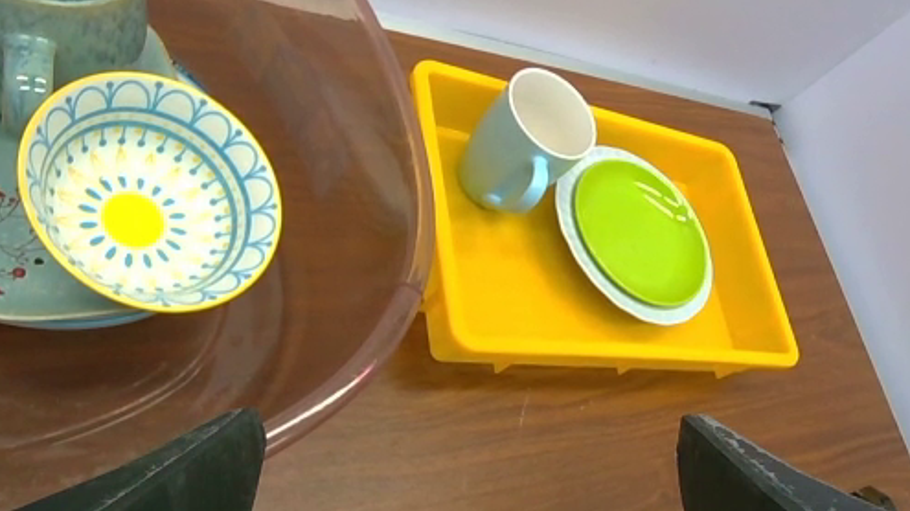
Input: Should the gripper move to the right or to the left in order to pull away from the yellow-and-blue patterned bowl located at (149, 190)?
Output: right
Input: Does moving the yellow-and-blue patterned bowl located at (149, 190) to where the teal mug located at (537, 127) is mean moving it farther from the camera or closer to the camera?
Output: farther
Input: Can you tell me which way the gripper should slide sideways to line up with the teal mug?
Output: right
